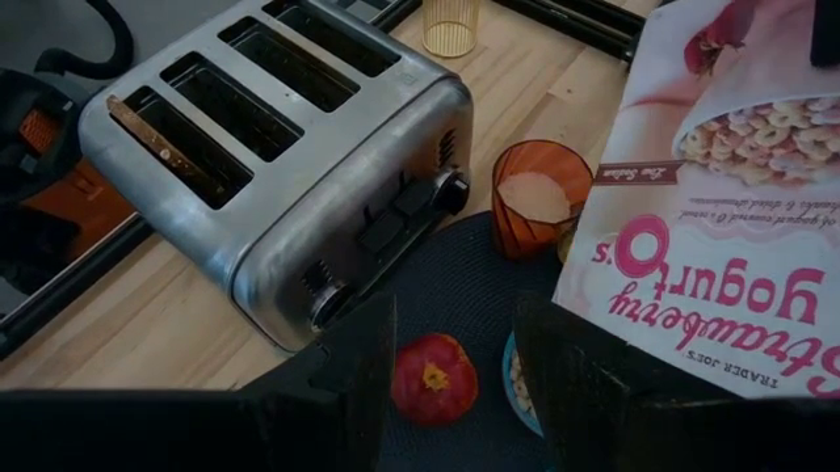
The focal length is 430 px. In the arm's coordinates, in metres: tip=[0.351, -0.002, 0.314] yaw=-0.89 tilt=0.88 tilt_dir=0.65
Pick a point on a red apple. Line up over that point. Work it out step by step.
Red apple: at (436, 378)
Going straight down, the gripper lands at: (422, 436)
Gap right in the picture ≈ 0.009 m
Gap up in the picture ≈ 0.036 m
Picture right, in the arm's axes = (cos(yaw), sin(yaw)) = (cos(-0.89), sin(-0.89)) = (0.629, -0.777)
Picture up, in the arm's axes = (-sin(yaw), cos(yaw)) = (0.777, 0.629)
Move = gap right · picture right + gap up · picture up = 0.009 · (0.629, -0.777) + 0.036 · (0.777, 0.629) = (0.034, 0.016) m
New position = tip + move = (0.351, -0.002) + (0.034, 0.016) = (0.385, 0.014) m
Distance to move = √(0.034² + 0.016²) = 0.038 m
Already lined up (within 0.02 m)? 0.038 ≥ 0.02, so no
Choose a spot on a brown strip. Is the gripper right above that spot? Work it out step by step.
Brown strip: at (171, 156)
Going straight down, the gripper lands at: (422, 436)
Gap right in the picture ≈ -0.185 m
Gap up in the picture ≈ 0.164 m
Picture right, in the arm's axes = (cos(yaw), sin(yaw)) = (cos(-0.89), sin(-0.89)) = (0.629, -0.777)
Picture up, in the arm's axes = (-sin(yaw), cos(yaw)) = (0.777, 0.629)
Move = gap right · picture right + gap up · picture up = -0.185 · (0.629, -0.777) + 0.164 · (0.777, 0.629) = (0.011, 0.247) m
New position = tip + move = (0.351, -0.002) + (0.011, 0.247) = (0.362, 0.245) m
Distance to move = √(0.011² + 0.247²) = 0.247 m
Lined up (within 0.02 m)? 0.247 ≥ 0.02, so no
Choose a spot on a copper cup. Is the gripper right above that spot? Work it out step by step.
Copper cup: at (526, 236)
Going straight down, the gripper lands at: (422, 436)
Gap right in the picture ≈ 0.090 m
Gap up in the picture ≈ 0.157 m
Picture right, in the arm's axes = (cos(yaw), sin(yaw)) = (cos(-0.89), sin(-0.89)) = (0.629, -0.777)
Picture up, in the arm's axes = (-sin(yaw), cos(yaw)) = (0.777, 0.629)
Move = gap right · picture right + gap up · picture up = 0.090 · (0.629, -0.777) + 0.157 · (0.777, 0.629) = (0.179, 0.029) m
New position = tip + move = (0.351, -0.002) + (0.179, 0.029) = (0.530, 0.027) m
Distance to move = √(0.179² + 0.029²) = 0.181 m
Lined up (within 0.02 m)? 0.181 ≥ 0.02, so no
